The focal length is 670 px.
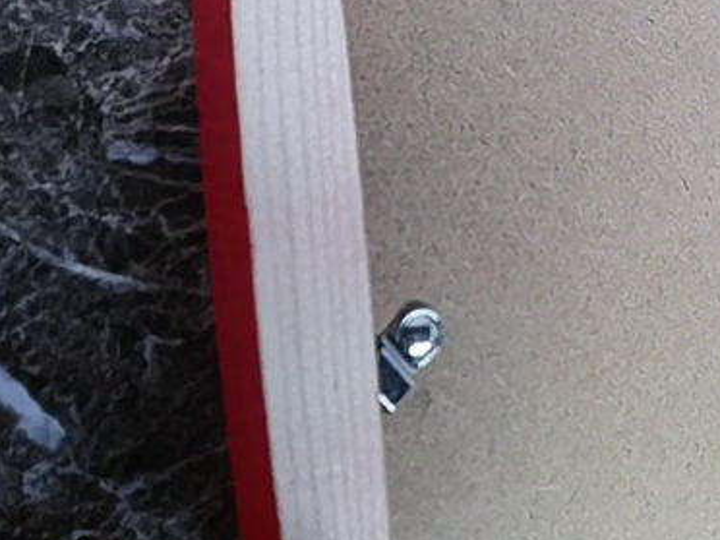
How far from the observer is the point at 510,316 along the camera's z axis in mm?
109

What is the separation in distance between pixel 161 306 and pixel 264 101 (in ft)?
0.107

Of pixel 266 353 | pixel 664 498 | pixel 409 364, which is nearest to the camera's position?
pixel 266 353

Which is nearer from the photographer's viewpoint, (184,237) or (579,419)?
(184,237)

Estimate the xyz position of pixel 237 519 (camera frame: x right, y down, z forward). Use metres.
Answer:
(-0.018, 0.038, 0.095)

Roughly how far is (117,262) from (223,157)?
0.069 feet

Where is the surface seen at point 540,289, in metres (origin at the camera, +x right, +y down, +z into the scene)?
(0.031, 0.003, 0.113)

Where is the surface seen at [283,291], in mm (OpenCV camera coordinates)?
(-9, 3, 79)

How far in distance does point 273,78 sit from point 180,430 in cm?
5.1

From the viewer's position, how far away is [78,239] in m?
0.086

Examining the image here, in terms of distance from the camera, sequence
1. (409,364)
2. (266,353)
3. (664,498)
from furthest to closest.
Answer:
(664,498)
(409,364)
(266,353)

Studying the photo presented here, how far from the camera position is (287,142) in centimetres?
8.1

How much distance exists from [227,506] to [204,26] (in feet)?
0.232

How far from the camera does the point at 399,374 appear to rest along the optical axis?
99mm

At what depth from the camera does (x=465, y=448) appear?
0.343ft

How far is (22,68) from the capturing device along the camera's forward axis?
0.082m

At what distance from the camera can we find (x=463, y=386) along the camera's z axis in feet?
0.344

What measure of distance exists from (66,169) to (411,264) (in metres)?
0.052

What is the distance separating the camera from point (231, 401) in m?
0.090

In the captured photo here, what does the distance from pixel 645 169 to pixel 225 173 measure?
3.48 inches

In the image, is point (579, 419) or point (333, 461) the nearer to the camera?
point (333, 461)

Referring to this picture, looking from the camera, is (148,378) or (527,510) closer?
(148,378)

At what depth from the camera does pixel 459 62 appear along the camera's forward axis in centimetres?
10.8
